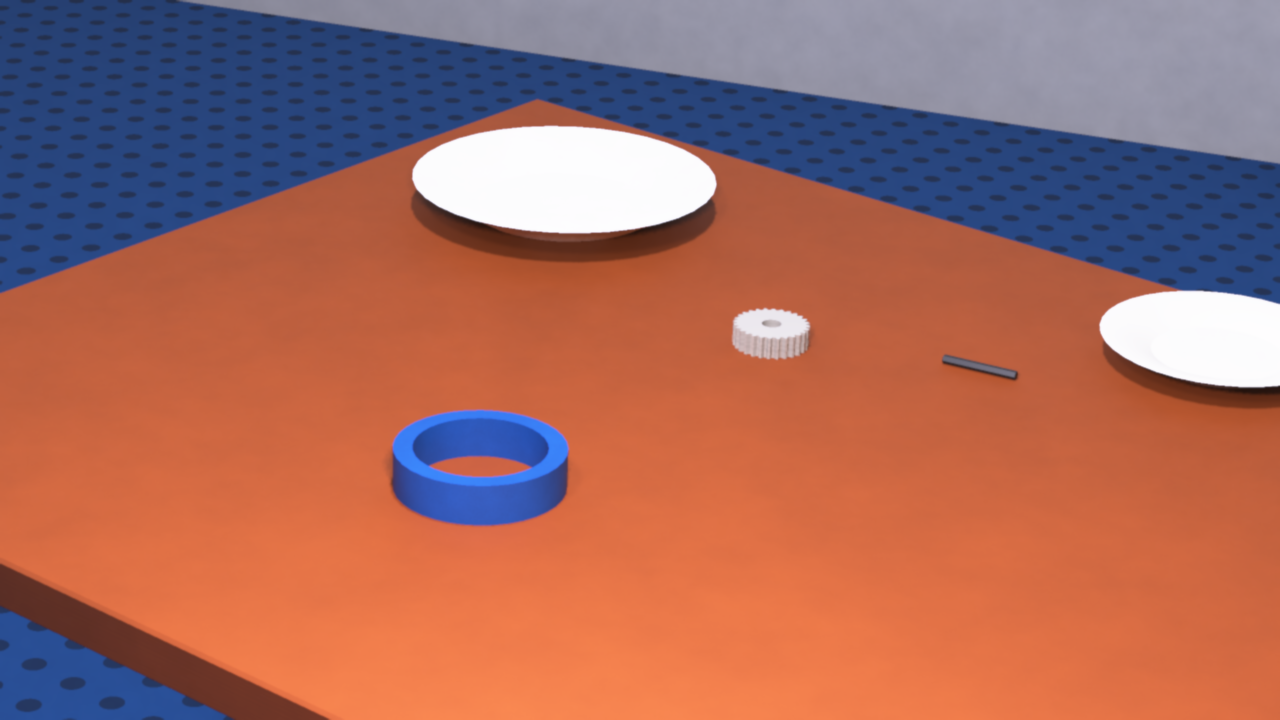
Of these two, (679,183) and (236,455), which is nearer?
(236,455)

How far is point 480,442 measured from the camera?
5.538ft

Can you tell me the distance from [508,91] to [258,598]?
2860 mm

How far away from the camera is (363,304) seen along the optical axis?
1.889m

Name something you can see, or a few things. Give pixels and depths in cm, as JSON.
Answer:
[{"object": "plate", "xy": [1199, 337], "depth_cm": 187.9}]

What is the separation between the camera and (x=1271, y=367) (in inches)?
72.40

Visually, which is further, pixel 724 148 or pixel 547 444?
pixel 724 148

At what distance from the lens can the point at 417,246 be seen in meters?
1.983

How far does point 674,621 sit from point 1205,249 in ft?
8.076

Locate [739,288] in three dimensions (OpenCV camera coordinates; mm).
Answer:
(65, -47, 1936)

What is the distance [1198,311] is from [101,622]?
0.761 meters

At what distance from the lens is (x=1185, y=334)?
1.882 metres

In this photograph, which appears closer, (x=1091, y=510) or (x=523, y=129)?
(x=1091, y=510)

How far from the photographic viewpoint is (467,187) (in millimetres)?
2067

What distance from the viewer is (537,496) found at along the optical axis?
162.0cm

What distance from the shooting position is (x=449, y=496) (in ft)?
5.274

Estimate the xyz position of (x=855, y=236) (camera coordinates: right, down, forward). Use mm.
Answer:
(148, -85, 2029)

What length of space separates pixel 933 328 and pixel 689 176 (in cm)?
26.6
